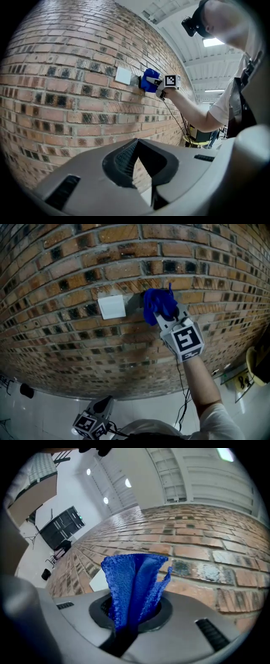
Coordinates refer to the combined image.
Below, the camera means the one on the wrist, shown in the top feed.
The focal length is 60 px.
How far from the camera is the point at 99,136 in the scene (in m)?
0.273

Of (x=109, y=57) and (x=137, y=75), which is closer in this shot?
(x=109, y=57)

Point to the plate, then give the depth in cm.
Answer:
(124, 75), 33.7 cm

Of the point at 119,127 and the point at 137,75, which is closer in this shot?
the point at 119,127

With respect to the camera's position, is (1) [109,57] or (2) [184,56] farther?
(2) [184,56]

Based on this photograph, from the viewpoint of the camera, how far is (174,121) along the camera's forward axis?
831 millimetres

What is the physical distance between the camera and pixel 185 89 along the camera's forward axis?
1.265 meters

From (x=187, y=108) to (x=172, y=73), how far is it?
72.9 cm

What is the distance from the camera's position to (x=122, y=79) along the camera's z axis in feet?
1.087

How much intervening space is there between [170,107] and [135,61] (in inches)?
23.93

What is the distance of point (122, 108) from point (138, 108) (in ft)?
0.377

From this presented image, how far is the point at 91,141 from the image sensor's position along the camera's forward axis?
249mm

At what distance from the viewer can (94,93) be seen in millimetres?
258

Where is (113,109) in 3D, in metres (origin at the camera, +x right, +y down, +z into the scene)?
(-0.117, 0.009, 0.314)

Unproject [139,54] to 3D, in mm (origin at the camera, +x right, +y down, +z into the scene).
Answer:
(31, -411, 404)

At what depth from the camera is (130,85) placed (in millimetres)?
369

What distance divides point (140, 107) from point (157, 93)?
0.144m

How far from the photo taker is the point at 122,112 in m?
0.348
